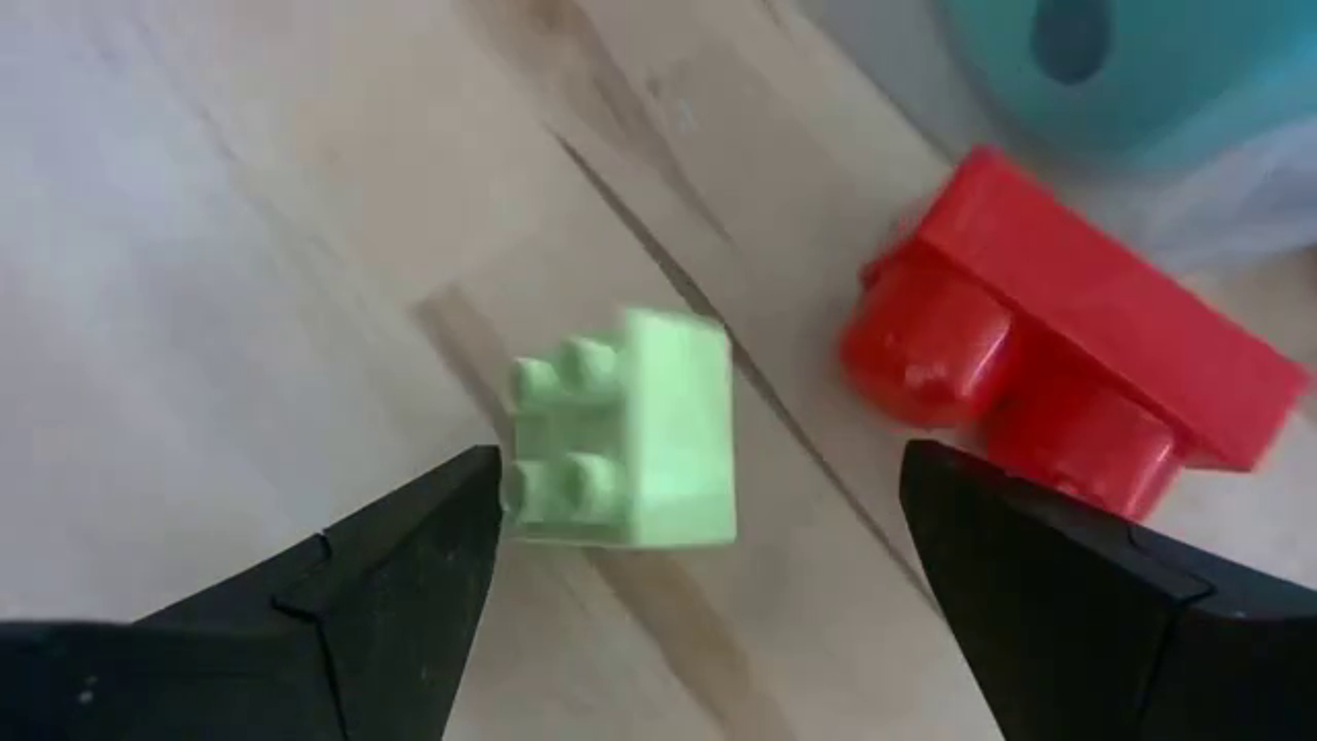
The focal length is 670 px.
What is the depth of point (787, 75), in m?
0.14
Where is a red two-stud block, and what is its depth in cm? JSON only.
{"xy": [1025, 336], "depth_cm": 10.7}
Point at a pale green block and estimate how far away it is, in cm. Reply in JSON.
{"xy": [620, 480], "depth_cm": 9.3}
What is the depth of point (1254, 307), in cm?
14.1
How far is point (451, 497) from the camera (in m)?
0.09
